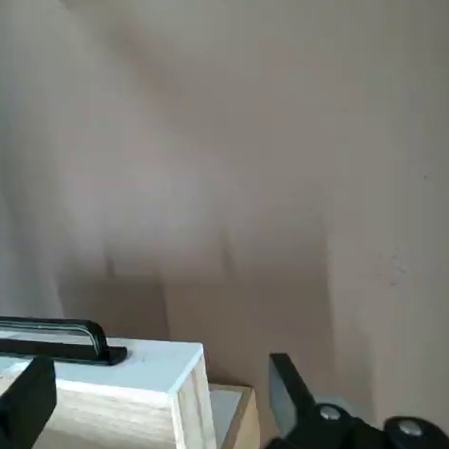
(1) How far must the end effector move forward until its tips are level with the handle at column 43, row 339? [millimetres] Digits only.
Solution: 211
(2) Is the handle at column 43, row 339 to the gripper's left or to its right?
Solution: left
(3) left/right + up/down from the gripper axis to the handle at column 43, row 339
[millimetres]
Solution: left 138 / down 85
